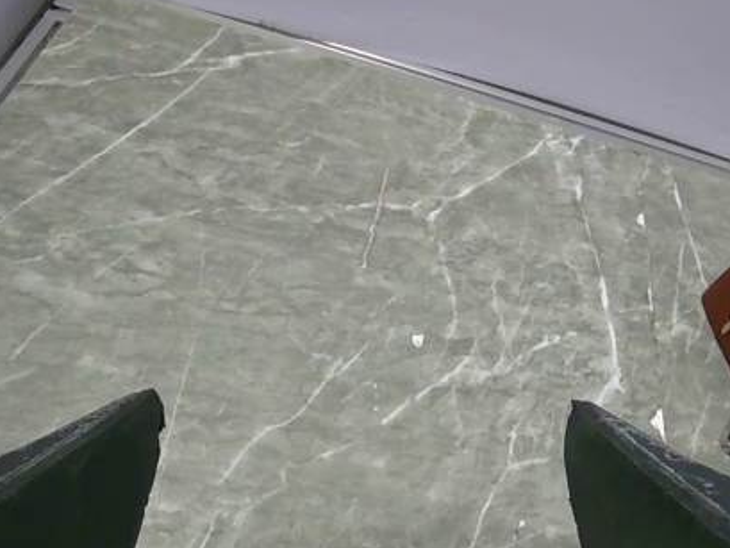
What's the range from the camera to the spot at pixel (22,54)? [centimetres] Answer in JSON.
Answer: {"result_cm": 58.0}
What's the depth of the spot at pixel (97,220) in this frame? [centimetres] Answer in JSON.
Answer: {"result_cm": 47.2}
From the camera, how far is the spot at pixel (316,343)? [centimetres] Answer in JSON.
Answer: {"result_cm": 45.0}
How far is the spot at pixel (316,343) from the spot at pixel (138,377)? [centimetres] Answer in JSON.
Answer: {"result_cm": 11.1}
